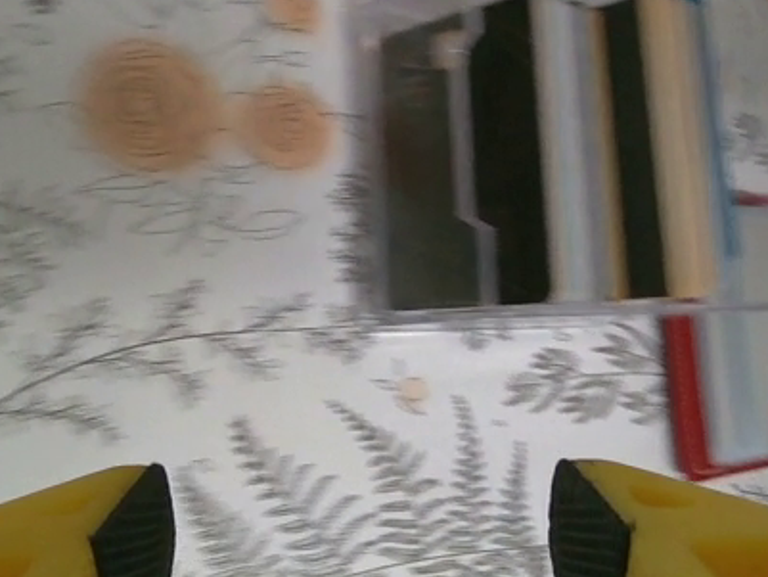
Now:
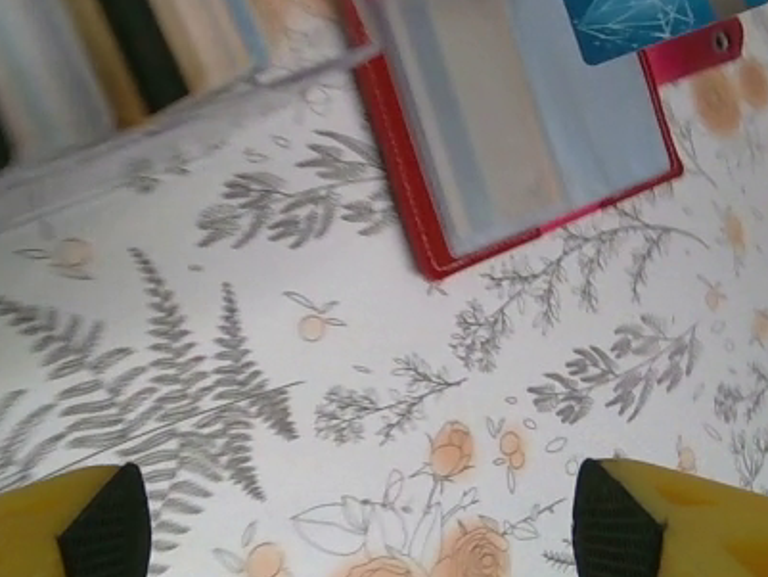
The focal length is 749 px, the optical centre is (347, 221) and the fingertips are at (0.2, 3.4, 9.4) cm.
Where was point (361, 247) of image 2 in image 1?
[631, 434]
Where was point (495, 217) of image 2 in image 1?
[757, 437]
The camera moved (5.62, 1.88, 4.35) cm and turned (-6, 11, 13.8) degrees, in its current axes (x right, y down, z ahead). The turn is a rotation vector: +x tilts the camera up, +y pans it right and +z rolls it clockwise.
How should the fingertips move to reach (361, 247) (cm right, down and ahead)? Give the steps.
In image 1: (631, 434)
Lens distortion: small
Corrected for the turn = (631, 434) rotated by (6, -11, -13.8) degrees = (503, 291)
Shift in x = 503 - 361 = 142 px
Pixels from centre = 503 - 347 = 156 px
Depth = (focal length * move right - pixels from centre * move ahead) / shift = (749 * 5.62 - 156 * 4.35) / 142 = (4209.38 - 678.6) / 142 = 3530.78 / 142 = 24.9 cm
Right of the camera = (x - centre x) * depth / focal length = (361 - 347) * 24.9 / 749 = 0.5 cm
Down from the camera = (y - centre y) * depth / focal length = (247 - 221) * 24.9 / 749 = 0.9 cm
Offset = (right, down, depth) - fingertips = (0.5, 0.9, 24.9) - (0.2, 3.4, 9.4) = (0.3, -2.5, 15.5) cm
Would closing now pinch that exact spot? no
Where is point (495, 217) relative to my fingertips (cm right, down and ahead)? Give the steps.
In image 1: (757, 437)
Lens distortion: small
Corrected for the turn = (757, 437) rotated by (6, -11, -13.8) degrees = (608, 264)
Shift in x = 608 - 495 = 113 px
Pixels from centre = 608 - 347 = 261 px
Depth = (focal length * move right - pixels from centre * move ahead) / shift = (749 * 5.62 - 261 * 4.35) / 113 = (4209.38 - 1135.35) / 113 = 3074.03 / 113 = 27.2 cm
Right of the camera = (x - centre x) * depth / focal length = (495 - 347) * 27.2 / 749 = 5.4 cm
Down from the camera = (y - centre y) * depth / focal length = (217 - 221) * 27.2 / 749 = -0.1 cm
Offset = (right, down, depth) - fingertips = (5.4, -0.1, 27.2) - (0.2, 3.4, 9.4) = (5.2, -3.5, 17.8) cm
Would closing now pinch that exact spot? no
